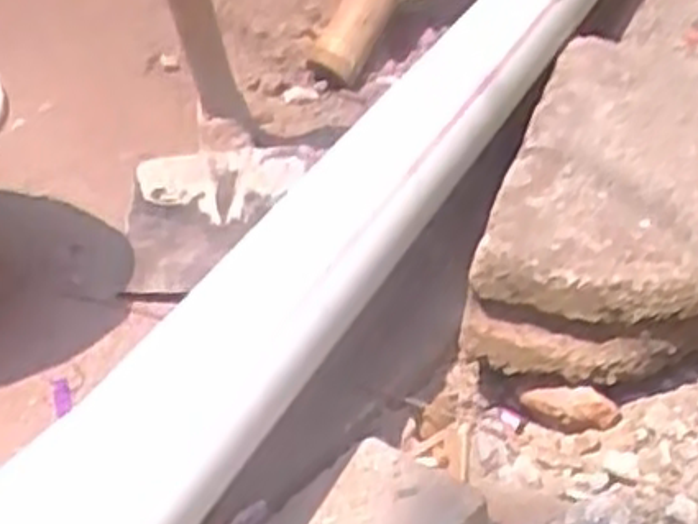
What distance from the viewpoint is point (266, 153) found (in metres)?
1.031

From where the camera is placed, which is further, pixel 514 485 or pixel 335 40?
pixel 335 40

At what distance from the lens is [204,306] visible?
633 millimetres

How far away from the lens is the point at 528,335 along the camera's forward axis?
0.765 m

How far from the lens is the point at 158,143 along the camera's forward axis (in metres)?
1.015

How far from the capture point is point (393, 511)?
2.212ft

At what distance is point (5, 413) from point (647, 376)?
0.457 m

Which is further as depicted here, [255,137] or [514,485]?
[255,137]

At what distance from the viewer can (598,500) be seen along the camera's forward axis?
28.27 inches

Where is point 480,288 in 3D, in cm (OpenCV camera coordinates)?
(9.0, 1.8, 75.1)

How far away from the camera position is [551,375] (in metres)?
0.776

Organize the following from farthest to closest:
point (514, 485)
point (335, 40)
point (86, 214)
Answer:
point (335, 40), point (86, 214), point (514, 485)

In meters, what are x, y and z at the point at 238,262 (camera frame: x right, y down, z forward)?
(-0.067, 0.000, 0.672)

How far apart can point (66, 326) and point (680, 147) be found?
1.631 ft

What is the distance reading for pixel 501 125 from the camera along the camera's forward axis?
88.4 cm

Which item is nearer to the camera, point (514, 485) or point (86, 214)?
point (514, 485)

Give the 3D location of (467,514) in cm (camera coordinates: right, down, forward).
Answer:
(7.2, 15.4, 66.4)

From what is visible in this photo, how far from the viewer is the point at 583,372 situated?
76.6 cm

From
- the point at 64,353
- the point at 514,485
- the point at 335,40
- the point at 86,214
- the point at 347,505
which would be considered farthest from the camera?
the point at 335,40

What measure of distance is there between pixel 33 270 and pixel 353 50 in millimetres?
416

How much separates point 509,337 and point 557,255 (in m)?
0.069

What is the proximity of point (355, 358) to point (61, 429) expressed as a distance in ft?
0.791

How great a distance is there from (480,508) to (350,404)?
138mm
